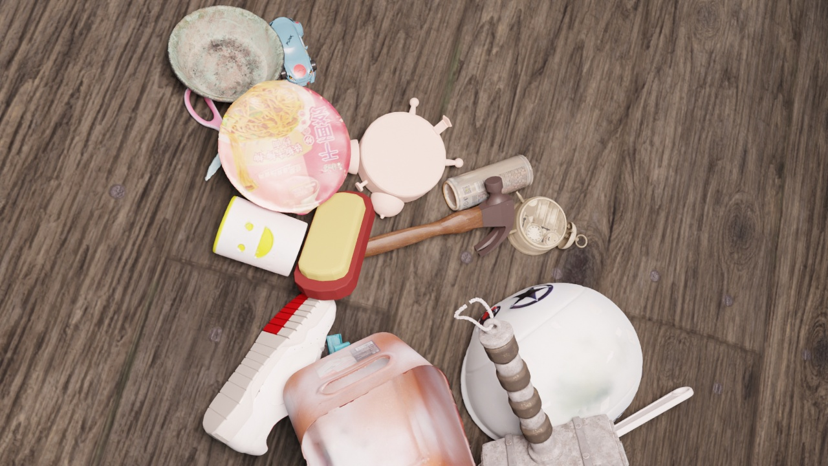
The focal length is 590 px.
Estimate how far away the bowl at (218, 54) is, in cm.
85.1
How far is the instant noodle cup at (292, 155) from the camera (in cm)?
83.5
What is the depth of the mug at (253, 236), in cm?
81.4
